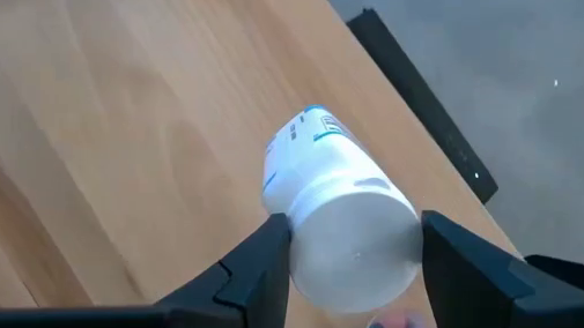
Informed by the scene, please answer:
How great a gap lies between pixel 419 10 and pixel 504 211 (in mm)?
763

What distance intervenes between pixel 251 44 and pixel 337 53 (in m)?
0.055

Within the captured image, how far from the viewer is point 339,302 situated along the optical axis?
0.105 m

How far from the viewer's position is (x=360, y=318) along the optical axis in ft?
0.708

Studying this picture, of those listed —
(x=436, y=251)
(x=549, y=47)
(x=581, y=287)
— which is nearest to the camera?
(x=436, y=251)

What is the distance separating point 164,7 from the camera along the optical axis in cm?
24.9

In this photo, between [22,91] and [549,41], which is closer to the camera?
[22,91]

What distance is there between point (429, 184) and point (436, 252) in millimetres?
147

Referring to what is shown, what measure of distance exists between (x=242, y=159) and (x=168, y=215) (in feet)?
0.182

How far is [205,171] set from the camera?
233 mm

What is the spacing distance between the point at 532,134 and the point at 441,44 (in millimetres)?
446

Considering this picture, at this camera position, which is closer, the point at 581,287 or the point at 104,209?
the point at 104,209

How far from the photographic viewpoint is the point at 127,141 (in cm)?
23.8

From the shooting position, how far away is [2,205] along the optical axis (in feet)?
1.289

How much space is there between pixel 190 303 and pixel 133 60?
0.222m

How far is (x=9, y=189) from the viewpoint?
0.395 m

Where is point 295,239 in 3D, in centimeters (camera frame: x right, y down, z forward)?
(0.1, 2.0, 10.0)

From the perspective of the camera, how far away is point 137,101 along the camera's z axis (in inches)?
9.51

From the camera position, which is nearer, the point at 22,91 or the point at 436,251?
the point at 436,251

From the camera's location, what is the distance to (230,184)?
0.759ft

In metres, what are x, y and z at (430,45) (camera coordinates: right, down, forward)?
(0.491, -0.419, 1.285)

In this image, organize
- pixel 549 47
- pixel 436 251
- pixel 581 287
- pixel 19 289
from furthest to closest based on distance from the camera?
1. pixel 549 47
2. pixel 19 289
3. pixel 581 287
4. pixel 436 251

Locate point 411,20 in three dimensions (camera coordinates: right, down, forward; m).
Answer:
(0.426, -0.514, 1.301)
